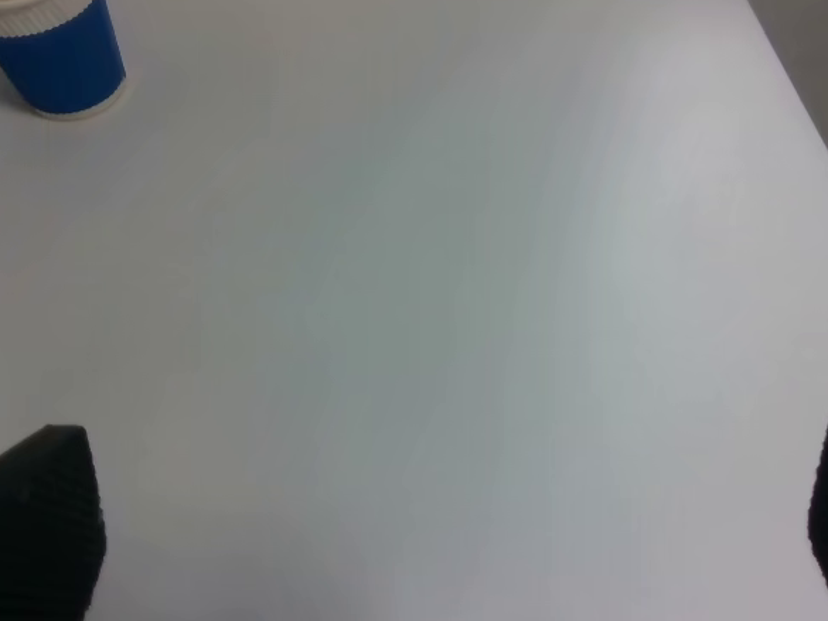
lateral correction for the blue cup at [47, 43]: left: 0.20 m
Tool tip up/down in camera frame to the blue cup at [47, 43]: up
